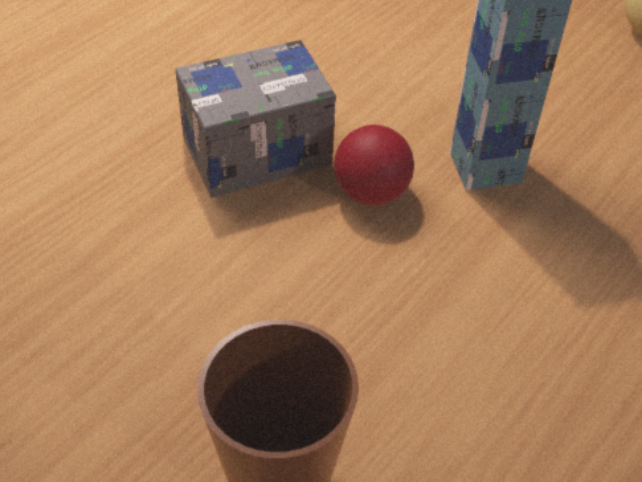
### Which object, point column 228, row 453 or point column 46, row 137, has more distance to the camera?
That's point column 46, row 137.

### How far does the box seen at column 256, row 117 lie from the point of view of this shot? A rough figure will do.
Close to 25 inches.

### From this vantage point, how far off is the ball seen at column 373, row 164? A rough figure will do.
25 inches or so.

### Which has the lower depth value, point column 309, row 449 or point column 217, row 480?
Point column 309, row 449 is nearer the lens.

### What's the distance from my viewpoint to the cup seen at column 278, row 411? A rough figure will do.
The camera is 21 inches from the cup seen at column 278, row 411.

